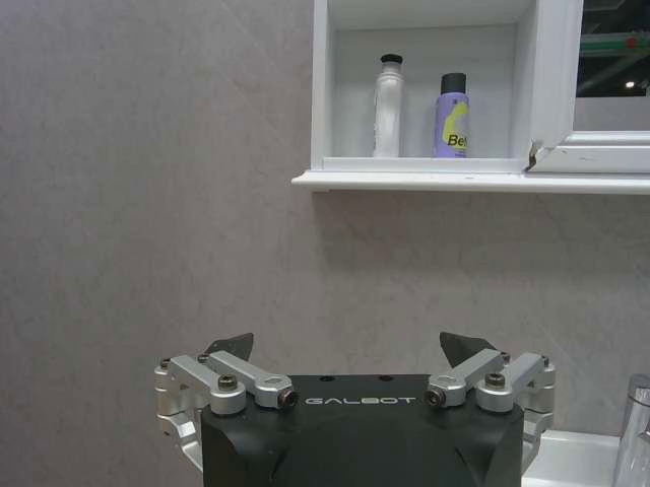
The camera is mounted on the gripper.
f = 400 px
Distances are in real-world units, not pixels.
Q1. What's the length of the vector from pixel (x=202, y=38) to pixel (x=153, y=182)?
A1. 251 millimeters.

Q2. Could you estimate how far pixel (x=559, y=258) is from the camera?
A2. 588 millimeters.

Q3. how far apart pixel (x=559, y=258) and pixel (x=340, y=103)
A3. 405 millimeters.

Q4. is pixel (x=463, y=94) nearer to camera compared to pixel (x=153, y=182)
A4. Yes.

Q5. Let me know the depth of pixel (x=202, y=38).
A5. 642 millimeters.

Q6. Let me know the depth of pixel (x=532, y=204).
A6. 587 millimeters.

